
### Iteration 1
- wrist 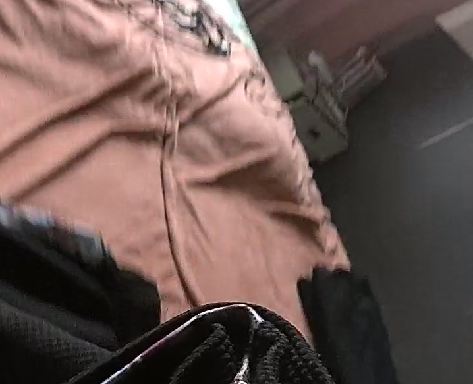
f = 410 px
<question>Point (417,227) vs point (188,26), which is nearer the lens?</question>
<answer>point (188,26)</answer>

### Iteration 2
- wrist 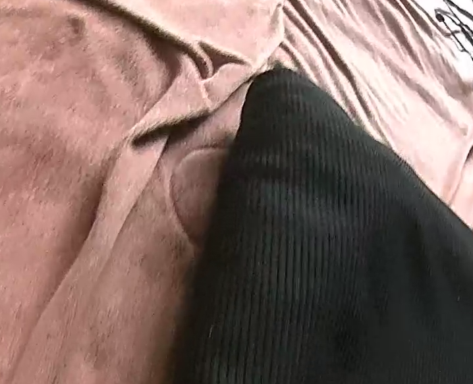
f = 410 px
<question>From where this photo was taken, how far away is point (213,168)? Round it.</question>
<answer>17 centimeters</answer>
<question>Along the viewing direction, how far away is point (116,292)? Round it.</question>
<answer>12 centimeters</answer>
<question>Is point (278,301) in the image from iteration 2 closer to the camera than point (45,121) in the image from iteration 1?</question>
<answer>yes</answer>
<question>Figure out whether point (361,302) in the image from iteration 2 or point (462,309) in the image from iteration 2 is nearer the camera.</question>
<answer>point (361,302) in the image from iteration 2</answer>
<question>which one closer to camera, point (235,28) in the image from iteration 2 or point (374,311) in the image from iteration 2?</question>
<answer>point (374,311) in the image from iteration 2</answer>
